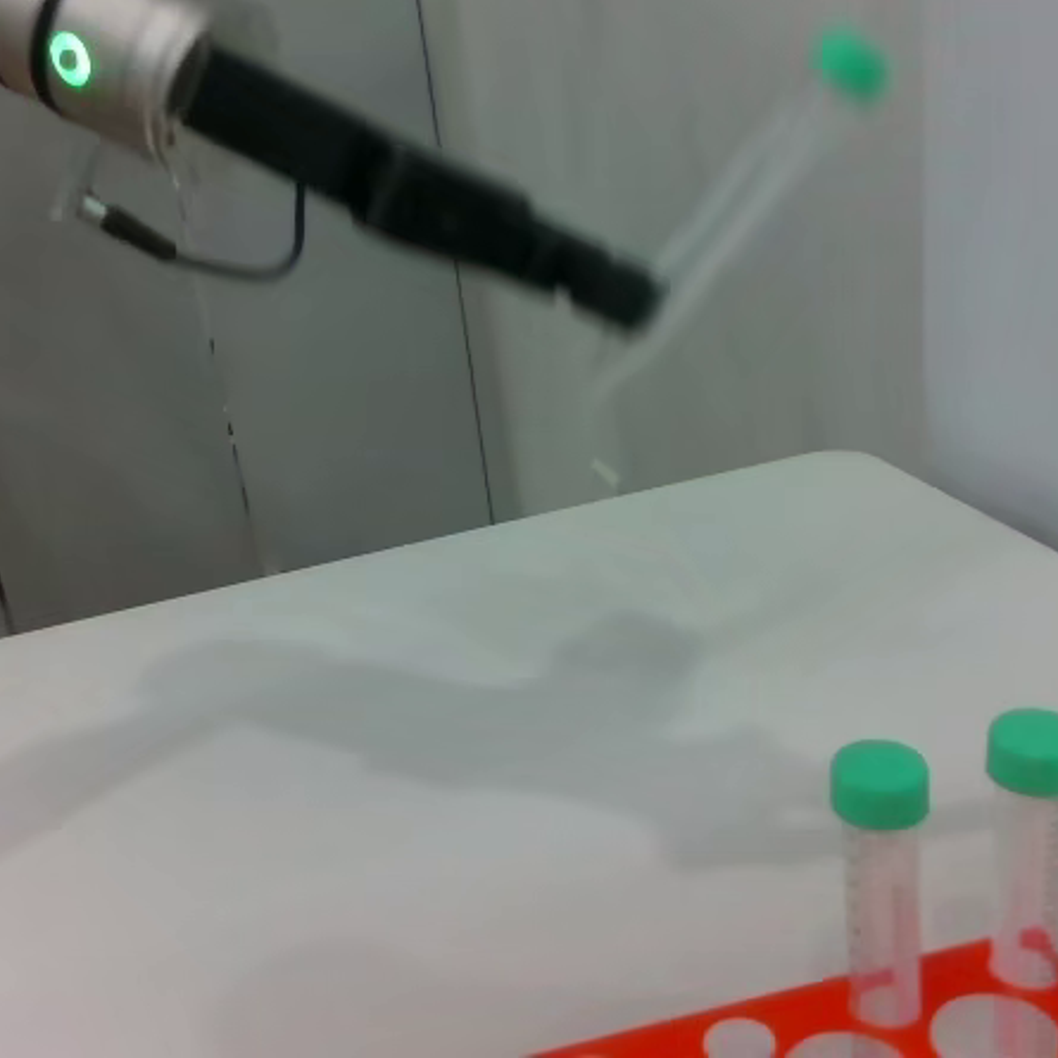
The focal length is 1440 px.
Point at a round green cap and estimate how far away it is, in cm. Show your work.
Pixel: (880, 778)
Endpoints: (830, 785), (928, 785)
Apparent size = 928 - 830 = 98 px
Real size: about 2.5 cm
Distance = focal length * real size / apparent size = 1440 * 2.5 / 98 = 36.7 cm
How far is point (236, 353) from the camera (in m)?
1.851
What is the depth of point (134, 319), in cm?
179.7
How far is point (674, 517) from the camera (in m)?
0.838
